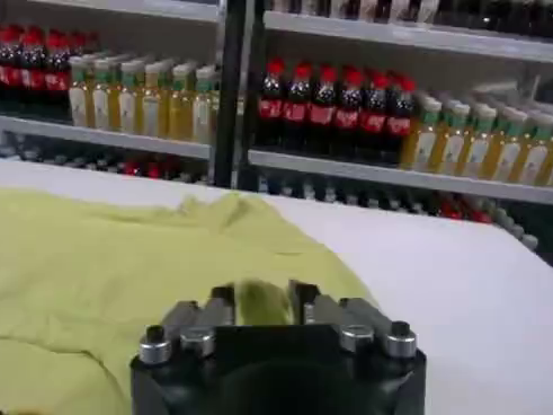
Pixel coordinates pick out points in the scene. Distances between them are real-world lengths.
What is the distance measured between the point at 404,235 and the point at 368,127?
588 mm

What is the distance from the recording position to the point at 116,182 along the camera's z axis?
1.768ft

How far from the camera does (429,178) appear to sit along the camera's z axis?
1.042 m

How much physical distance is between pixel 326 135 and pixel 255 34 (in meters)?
0.326

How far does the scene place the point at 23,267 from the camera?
12.84 inches

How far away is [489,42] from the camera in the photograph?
0.946 m

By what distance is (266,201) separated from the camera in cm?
54.5

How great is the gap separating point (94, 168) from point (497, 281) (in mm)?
1146

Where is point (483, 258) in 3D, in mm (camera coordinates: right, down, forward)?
(261, 65, 481)

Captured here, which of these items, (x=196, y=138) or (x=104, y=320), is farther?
(x=196, y=138)

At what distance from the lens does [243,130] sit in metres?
1.018

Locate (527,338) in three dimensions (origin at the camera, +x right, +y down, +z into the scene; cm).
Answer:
(22.4, 11.7, 34.1)

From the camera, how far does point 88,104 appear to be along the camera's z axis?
105.3cm

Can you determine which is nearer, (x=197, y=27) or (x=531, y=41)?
(x=531, y=41)

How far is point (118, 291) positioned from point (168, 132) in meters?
0.838

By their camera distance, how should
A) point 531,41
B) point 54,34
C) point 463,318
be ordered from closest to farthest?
point 463,318 < point 531,41 < point 54,34

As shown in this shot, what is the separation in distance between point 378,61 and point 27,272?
120.5cm

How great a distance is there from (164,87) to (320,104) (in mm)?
443

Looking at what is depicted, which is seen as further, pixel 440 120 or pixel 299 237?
pixel 440 120

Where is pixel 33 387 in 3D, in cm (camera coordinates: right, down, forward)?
(-15.1, 11.2, 22.0)

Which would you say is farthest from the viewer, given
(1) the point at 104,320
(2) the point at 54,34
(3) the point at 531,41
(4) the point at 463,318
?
(2) the point at 54,34

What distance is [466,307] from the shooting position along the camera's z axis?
374mm

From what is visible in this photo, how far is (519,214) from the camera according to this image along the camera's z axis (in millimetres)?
1242
